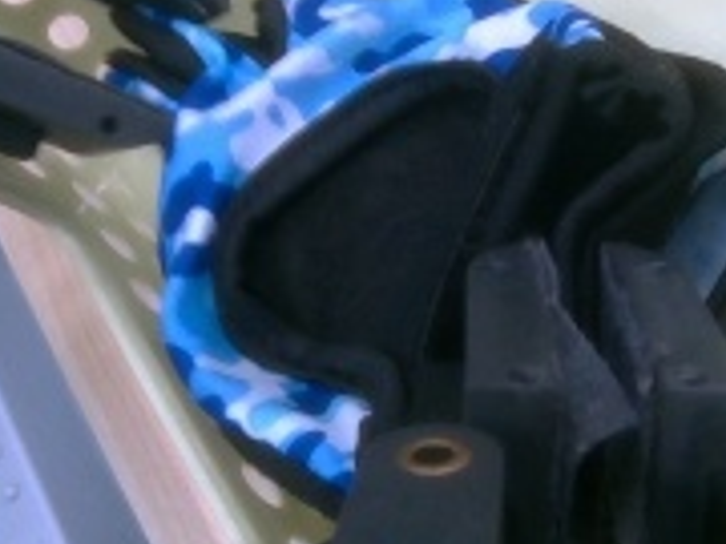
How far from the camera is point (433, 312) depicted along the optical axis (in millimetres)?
101

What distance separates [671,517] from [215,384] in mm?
52

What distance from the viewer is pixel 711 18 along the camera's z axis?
7.16 inches

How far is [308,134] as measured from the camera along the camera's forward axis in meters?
0.119

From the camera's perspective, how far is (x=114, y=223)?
200 millimetres

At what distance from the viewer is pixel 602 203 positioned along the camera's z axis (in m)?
0.100

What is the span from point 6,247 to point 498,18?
0.281 ft

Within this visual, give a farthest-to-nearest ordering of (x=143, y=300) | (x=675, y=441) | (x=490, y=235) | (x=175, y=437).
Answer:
(x=143, y=300) > (x=175, y=437) > (x=490, y=235) > (x=675, y=441)

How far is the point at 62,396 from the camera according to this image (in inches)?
4.82

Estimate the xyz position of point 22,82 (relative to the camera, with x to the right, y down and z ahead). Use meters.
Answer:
(-0.050, -0.028, 0.137)

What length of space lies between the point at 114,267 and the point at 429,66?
8.5 centimetres

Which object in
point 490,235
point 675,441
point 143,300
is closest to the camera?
point 675,441

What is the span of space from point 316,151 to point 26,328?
4.8cm

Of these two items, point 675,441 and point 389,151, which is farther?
point 389,151

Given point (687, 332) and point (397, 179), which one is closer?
point (687, 332)

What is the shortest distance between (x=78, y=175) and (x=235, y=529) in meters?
0.121

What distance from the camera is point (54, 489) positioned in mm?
107

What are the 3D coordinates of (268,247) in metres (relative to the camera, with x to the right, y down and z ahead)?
(-0.011, -0.003, 0.111)

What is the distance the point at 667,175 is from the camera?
9.9 cm

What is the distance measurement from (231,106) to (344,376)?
44 mm

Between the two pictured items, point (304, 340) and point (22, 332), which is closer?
point (304, 340)

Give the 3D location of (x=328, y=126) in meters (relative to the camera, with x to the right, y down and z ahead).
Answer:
(-0.004, -0.020, 0.119)

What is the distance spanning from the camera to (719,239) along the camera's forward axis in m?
0.107
